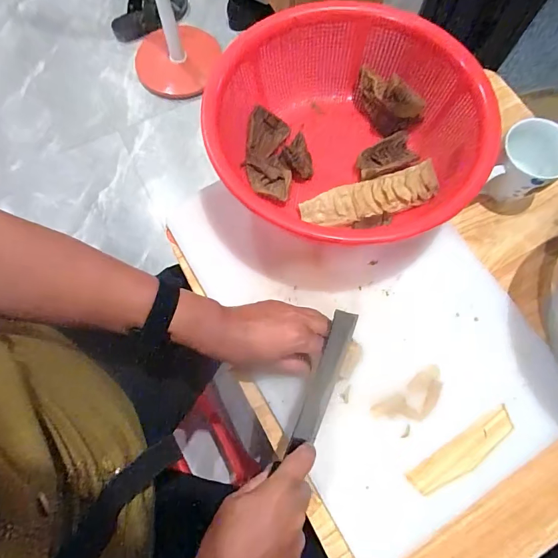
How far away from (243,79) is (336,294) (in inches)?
11.66

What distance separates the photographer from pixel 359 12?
480 millimetres

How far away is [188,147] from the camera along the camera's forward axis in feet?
3.943

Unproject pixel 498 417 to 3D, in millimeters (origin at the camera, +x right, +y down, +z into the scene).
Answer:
(256, 162, 450)

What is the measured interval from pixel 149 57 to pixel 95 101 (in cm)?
26.2

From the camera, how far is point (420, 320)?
0.476m

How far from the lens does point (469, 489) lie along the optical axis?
1.408 feet

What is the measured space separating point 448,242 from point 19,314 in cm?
47.6

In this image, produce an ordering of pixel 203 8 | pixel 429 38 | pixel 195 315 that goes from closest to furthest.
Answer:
1. pixel 195 315
2. pixel 429 38
3. pixel 203 8

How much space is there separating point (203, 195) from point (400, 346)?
0.324 m

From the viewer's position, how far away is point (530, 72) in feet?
4.283

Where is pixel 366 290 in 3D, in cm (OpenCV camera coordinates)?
(11.0, 1.5, 48.5)

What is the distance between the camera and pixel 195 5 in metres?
1.523

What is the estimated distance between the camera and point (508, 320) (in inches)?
18.90

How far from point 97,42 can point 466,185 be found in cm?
138.0

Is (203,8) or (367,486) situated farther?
(203,8)

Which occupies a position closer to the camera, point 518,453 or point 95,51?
point 518,453

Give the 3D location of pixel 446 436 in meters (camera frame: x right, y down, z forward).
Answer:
(0.189, 0.179, 0.436)

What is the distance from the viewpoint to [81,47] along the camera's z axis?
127.7 centimetres

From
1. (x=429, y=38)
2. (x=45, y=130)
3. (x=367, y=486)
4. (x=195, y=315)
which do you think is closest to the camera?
(x=195, y=315)

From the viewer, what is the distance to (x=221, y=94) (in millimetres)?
493

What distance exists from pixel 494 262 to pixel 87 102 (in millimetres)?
1285
